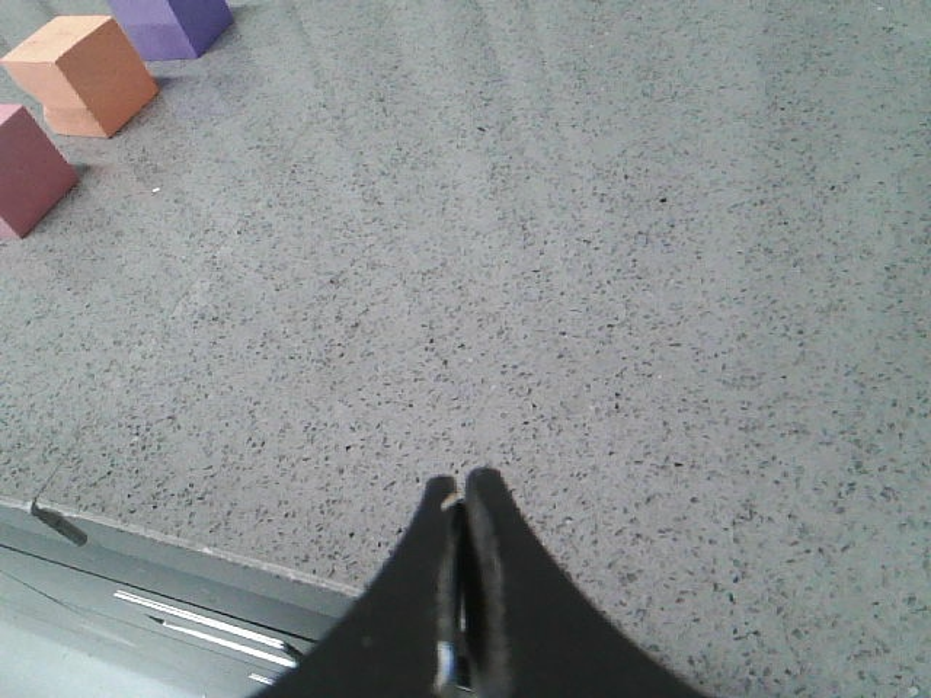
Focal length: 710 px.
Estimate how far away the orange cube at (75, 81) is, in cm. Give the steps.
True size ~ 7.6 cm
Edge pixels: (44, 106), (128, 40)
Apparent size = sqrt((128 - 44)**2 + (106 - 40)**2) = 107 px
Distance = focal length * true size / apparent size = 710 * 7.6 / 107 = 50.4 cm
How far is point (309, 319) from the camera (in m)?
0.354
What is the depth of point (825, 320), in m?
0.286
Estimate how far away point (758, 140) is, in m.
0.363
